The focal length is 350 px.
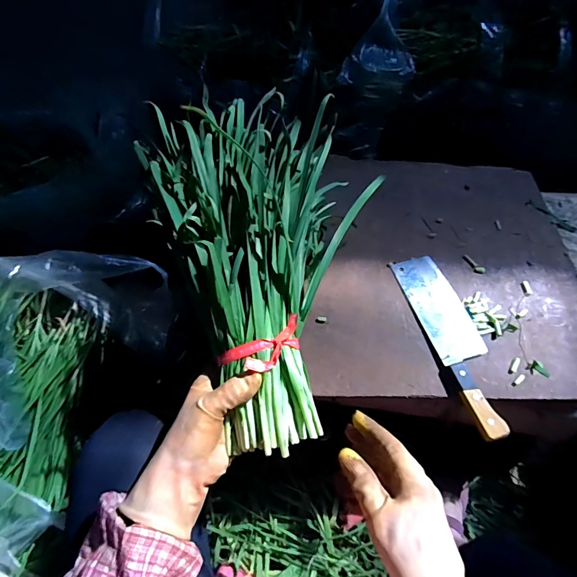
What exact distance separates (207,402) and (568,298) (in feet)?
1.760

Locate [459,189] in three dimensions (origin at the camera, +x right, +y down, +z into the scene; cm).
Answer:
(30.7, -17.8, 63.1)

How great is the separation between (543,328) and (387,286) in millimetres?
222

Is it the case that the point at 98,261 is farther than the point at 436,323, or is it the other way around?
the point at 98,261

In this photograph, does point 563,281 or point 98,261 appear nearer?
point 563,281

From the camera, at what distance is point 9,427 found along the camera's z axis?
56.7 cm

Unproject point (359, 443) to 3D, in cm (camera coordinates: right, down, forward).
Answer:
(7.7, 16.8, 38.2)

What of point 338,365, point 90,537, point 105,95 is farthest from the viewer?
point 105,95

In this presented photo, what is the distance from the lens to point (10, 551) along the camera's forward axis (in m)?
0.539

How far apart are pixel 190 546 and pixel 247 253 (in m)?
0.269

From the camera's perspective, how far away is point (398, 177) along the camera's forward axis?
0.651m

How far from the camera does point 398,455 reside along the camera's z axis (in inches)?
12.83

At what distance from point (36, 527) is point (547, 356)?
0.774 m

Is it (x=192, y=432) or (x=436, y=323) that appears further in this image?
(x=436, y=323)

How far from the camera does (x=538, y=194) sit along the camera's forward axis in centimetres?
61.4

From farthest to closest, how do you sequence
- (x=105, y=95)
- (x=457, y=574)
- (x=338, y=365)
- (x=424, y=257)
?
(x=105, y=95) → (x=424, y=257) → (x=338, y=365) → (x=457, y=574)

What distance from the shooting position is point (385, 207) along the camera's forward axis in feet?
2.005

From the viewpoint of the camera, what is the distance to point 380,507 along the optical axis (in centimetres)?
30.0

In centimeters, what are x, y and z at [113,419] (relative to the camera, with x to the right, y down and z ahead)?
(-20.8, 15.5, 41.6)

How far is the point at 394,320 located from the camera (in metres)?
0.517

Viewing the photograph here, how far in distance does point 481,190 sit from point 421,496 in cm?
53.4

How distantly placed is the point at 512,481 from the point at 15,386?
0.951 meters

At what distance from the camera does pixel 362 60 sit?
679 millimetres
